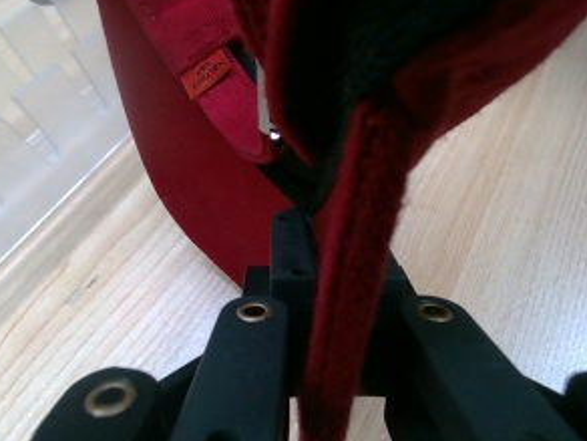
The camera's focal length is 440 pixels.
depth of point (541, 417) (cm): 5.4
estimated 3D distance, point (294, 278) to the red cap located at (352, 278) (cm): 1.9
depth separation point (453, 383) to point (294, 278) (cm): 2.2
point (274, 335) distance from viewpoint (cm): 6.9
the red cap located at (352, 278) camera depth (cm): 6.4
point (338, 295) observed depth (cm): 6.6
point (431, 395) depth from viewpoint (cm): 6.3
point (222, 371) camera distance (cm): 6.0
